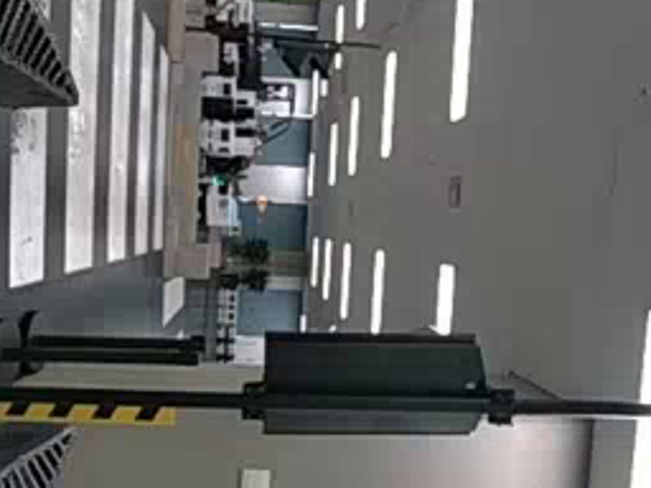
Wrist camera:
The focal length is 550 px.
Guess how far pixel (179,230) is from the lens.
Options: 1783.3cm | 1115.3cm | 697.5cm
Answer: 697.5cm
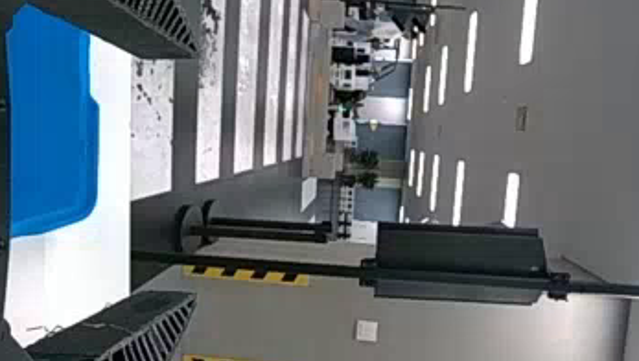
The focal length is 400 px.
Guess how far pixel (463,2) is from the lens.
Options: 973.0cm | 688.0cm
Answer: 688.0cm
